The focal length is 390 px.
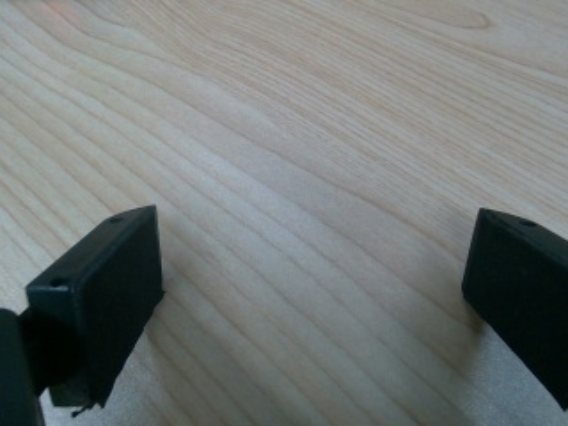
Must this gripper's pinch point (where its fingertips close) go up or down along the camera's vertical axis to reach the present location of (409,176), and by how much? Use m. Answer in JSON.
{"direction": "up", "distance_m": 0.017}

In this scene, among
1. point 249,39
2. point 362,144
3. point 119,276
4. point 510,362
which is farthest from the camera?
point 249,39

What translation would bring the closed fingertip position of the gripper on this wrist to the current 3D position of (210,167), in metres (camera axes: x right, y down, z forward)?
(-0.029, -0.020, 0.006)

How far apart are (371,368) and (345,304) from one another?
0.053 ft

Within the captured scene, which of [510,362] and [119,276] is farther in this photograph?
[510,362]

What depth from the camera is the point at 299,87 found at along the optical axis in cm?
13.4

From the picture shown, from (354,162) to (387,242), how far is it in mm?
28

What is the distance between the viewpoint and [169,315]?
0.319 feet

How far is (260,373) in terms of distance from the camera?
0.092m

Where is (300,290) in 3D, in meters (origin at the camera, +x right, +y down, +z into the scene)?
(0.004, 0.020, 0.101)

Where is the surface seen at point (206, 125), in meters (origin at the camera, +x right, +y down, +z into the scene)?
(-0.025, -0.029, 0.126)

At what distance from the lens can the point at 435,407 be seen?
0.293ft

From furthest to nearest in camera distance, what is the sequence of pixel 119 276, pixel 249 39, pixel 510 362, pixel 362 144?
1. pixel 249 39
2. pixel 362 144
3. pixel 510 362
4. pixel 119 276

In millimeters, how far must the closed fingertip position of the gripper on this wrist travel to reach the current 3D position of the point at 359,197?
19

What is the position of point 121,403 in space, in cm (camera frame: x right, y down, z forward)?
(-3.8, 4.4, 8.8)

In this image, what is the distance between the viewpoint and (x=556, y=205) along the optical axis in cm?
11.4

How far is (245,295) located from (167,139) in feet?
0.189

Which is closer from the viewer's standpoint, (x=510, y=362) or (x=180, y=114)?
(x=510, y=362)

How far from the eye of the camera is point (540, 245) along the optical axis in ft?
0.231

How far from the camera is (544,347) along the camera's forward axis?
0.225 ft

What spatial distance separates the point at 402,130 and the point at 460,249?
4.3 cm

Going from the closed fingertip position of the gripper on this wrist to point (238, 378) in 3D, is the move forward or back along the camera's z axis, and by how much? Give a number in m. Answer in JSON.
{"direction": "back", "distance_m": 0.022}

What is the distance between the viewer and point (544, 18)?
153 mm

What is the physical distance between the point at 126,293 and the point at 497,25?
164mm

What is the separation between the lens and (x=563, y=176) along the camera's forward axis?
0.119m

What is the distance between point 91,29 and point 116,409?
0.445ft

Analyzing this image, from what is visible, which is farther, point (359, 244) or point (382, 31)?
point (382, 31)
